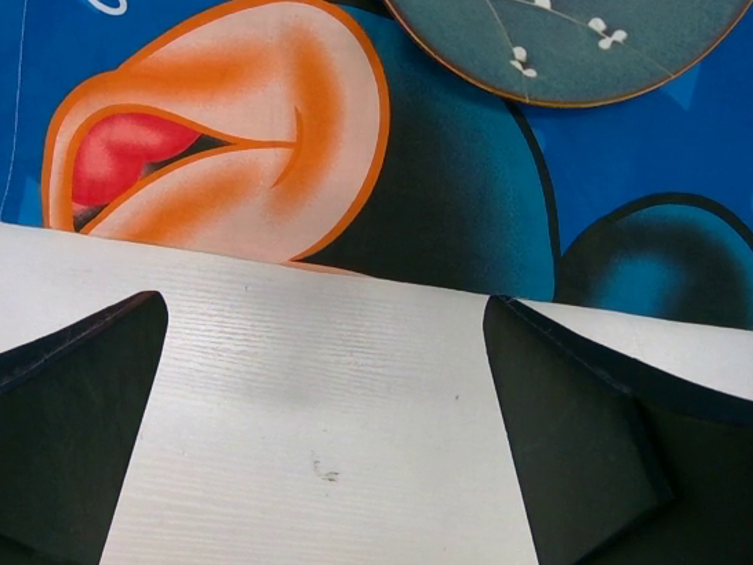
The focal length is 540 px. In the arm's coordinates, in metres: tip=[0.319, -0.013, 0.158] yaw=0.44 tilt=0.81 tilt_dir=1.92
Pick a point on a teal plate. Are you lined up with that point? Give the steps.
Teal plate: at (568, 6)
Spot straight below the gripper: (311, 254)
Error right in the image ≈ 0.131 m
Error up in the image ≈ 0.128 m
Image right, in the arm's axes = (cos(yaw), sin(yaw)) = (cos(0.44), sin(0.44)) = (0.905, 0.426)
Image up, in the arm's axes = (-sin(yaw), cos(yaw)) = (-0.426, 0.905)
Move = error right × image right + error up × image up = 0.131 × (0.905, 0.426) + 0.128 × (-0.426, 0.905) = (0.064, 0.172) m
Target = tip + move = (0.319, -0.013) + (0.064, 0.172) = (0.383, 0.159) m
Length of the move = √(0.064² + 0.172²) = 0.184 m
Lined up (within 0.02 m)? 0.184 ≥ 0.02, so no
